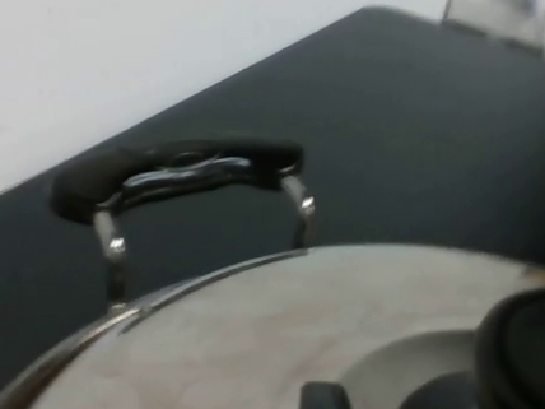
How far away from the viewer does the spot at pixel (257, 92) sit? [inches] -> Roughly 29.9in.
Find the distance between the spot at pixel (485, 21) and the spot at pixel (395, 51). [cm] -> Roughly 57.6cm.
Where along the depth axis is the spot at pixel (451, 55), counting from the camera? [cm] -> Roughly 93.3cm.
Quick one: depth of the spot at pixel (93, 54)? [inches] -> Roughly 25.2in.
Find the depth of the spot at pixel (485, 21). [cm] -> Roughly 142.0cm.
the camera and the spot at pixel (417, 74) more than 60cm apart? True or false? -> True.
